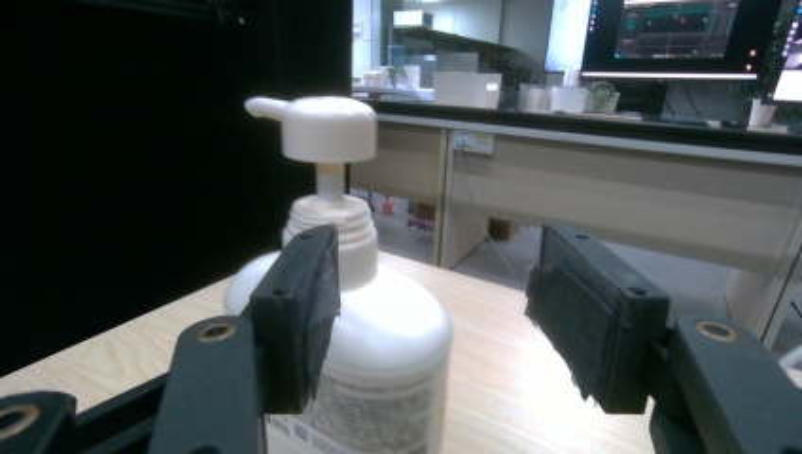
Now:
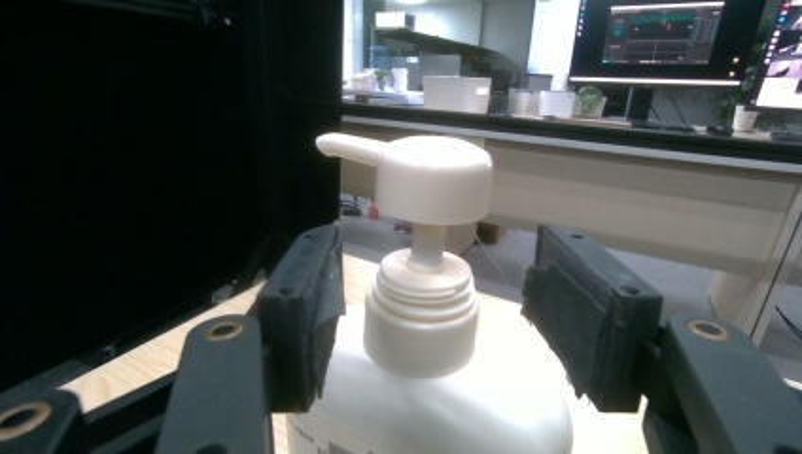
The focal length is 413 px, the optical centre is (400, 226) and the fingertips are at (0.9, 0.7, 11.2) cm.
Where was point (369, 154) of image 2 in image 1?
[279, 109]
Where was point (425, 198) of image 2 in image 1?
[319, 140]
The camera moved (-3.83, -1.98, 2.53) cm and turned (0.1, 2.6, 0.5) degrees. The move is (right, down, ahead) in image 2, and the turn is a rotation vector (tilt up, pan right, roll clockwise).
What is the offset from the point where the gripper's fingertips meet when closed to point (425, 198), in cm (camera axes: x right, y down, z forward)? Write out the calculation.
Match in image 1: (319, 140)
Lens distortion: small
With the camera's turn undone = (319, 140) rotated by (-0.1, -2.6, -0.5) degrees = (299, 141)
Disparity in x = 299 - 425 = -126 px
Pixels from centre = 299 - 400 = -101 px
Depth = (focal length × move right - pixels from centre × move ahead) / disparity = (413 × (-3.83) - (-101) × 2.53) / (-126) = (-1581.79 - (-255.53)) / (-126) = -1326.26 / (-126) = 10.5 cm
Right of the camera = (x - centre x) × depth / focal length = (425 - 400) × 10.5 / 413 = 0.6 cm
Down from the camera = (y - centre y) × depth / focal length = (198 - 226) × 10.5 / 413 = -0.7 cm
Offset = (right, down, depth) - fingertips = (0.6, -0.7, 10.5) - (0.9, 0.7, 11.2) = (-0.3, -1.4, -0.7) cm
Would closing now pinch that exact spot? maybe
